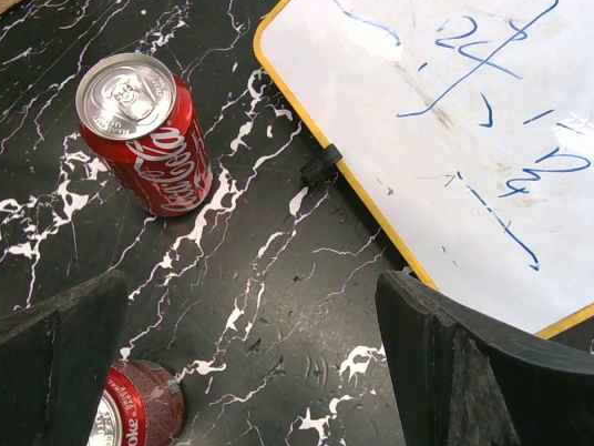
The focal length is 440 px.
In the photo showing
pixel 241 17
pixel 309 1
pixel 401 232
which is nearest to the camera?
pixel 401 232

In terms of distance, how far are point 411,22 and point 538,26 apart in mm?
75

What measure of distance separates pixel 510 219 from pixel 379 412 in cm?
15.2

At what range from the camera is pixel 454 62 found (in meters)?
0.285

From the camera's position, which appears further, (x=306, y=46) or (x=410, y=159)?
(x=306, y=46)

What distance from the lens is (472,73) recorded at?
28.1cm

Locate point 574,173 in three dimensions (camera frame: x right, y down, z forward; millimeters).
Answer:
(161, -29, 259)

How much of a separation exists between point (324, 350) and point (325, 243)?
0.254 feet

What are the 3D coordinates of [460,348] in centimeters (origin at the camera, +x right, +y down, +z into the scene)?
(3.4, 2.6, 9.1)

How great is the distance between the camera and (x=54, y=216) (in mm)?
324

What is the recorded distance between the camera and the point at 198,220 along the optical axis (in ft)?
1.082

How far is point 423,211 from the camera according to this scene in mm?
297

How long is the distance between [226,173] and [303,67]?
0.326 feet

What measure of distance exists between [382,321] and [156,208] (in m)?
0.206

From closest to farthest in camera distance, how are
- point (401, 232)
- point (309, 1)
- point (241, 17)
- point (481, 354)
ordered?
1. point (481, 354)
2. point (401, 232)
3. point (309, 1)
4. point (241, 17)

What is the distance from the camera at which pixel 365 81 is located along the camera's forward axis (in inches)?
12.21

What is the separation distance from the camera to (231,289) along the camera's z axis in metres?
0.315

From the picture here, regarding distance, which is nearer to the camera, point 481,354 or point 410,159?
point 481,354

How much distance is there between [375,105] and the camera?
12.11 inches

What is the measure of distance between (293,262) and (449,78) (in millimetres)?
163

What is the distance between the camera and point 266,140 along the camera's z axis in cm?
35.3

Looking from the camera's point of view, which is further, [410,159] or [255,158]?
[255,158]

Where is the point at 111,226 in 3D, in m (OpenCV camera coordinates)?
(-0.141, 0.003, 0.324)
